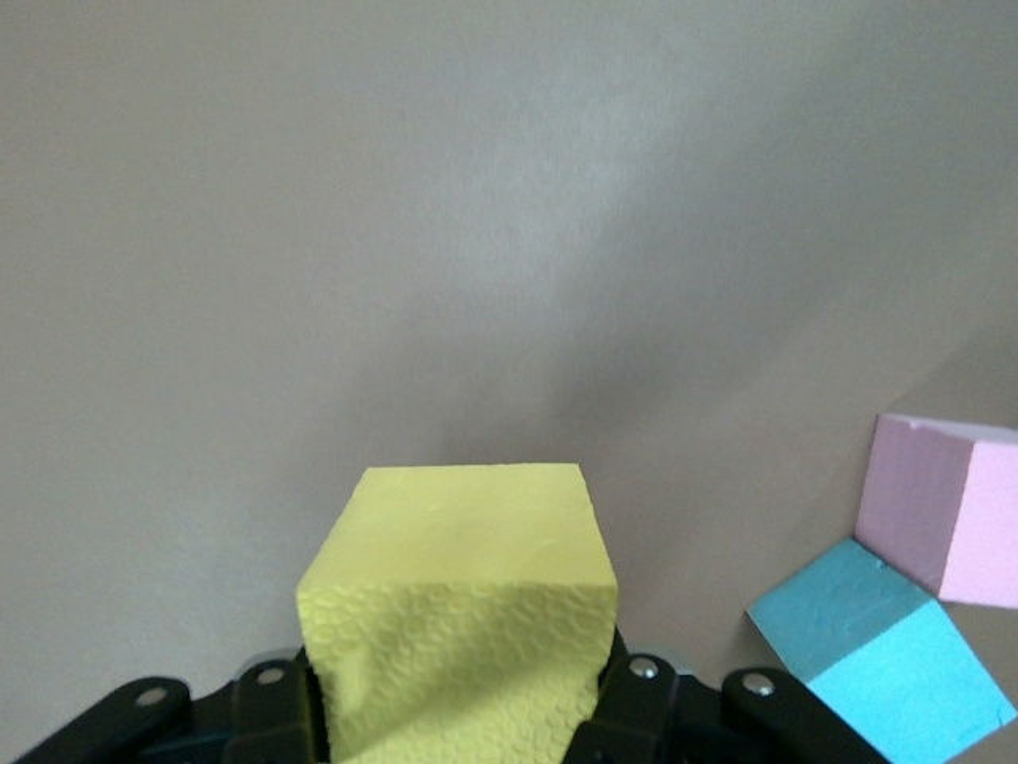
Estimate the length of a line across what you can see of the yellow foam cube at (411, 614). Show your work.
Real size ≈ 5.9 cm
Opposite edges: (299, 614), (616, 614)
Size in pixels = 616 - 299 = 317 px
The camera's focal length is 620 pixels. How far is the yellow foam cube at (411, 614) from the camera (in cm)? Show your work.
Depth = focal length * real size / size in pixels = 620 * 5.9 / 317 = 11.5 cm
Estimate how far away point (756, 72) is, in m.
0.256
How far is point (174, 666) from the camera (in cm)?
29.3
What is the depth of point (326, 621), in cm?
11.5
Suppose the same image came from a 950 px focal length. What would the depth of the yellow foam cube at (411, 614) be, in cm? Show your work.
Depth = focal length * real size / size in pixels = 950 * 5.9 / 317 = 17.7 cm
